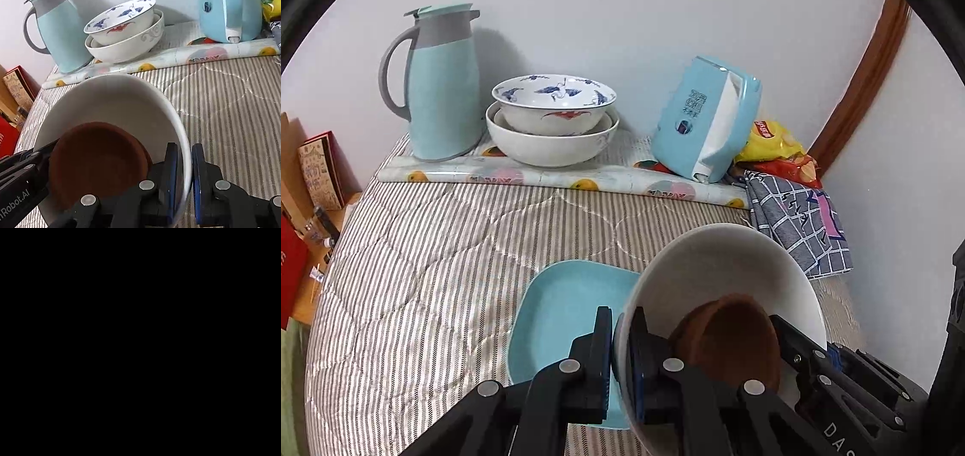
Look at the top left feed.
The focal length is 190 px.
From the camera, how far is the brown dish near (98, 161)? ~0.132 m.
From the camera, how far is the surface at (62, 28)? ~0.409 m.
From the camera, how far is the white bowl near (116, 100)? ~0.146 m.
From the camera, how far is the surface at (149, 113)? ~0.133 m.
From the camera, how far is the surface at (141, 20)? ~0.346 m.
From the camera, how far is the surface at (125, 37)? ~0.356 m.
